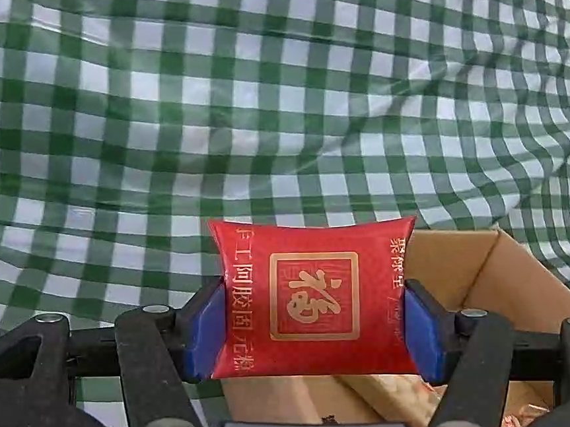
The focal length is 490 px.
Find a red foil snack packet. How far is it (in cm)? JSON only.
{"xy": [314, 296], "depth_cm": 14.1}
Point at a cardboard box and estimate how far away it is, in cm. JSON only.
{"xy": [467, 270], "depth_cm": 49.5}
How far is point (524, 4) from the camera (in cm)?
76.3
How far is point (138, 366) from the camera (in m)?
0.075
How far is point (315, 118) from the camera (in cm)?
62.7
